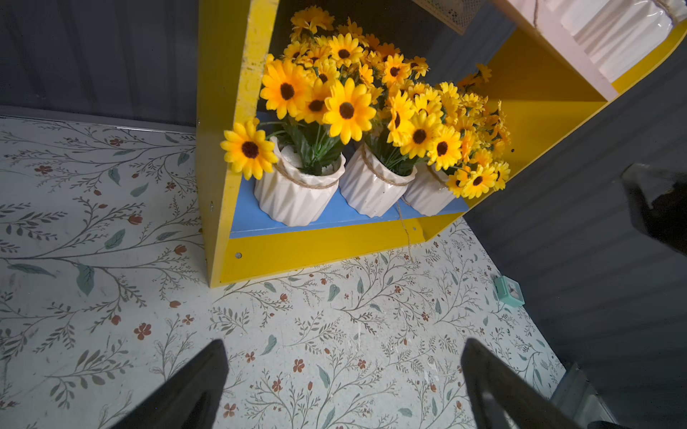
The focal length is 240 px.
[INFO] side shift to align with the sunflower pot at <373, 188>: right 4.0 centimetres
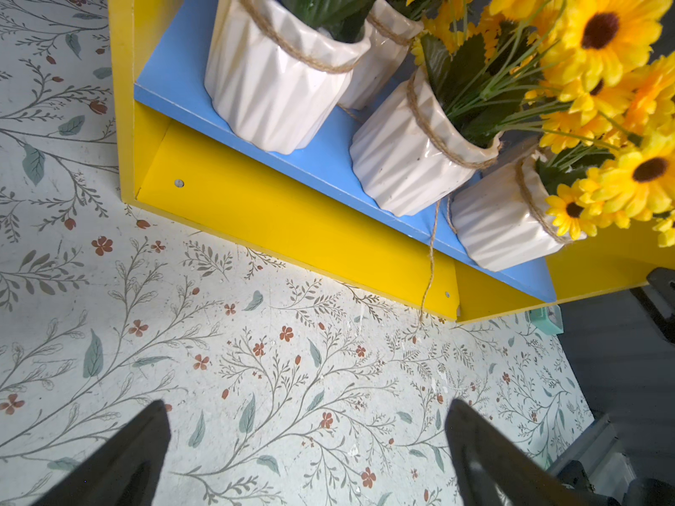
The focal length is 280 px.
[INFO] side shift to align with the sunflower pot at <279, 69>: left 1.6 centimetres
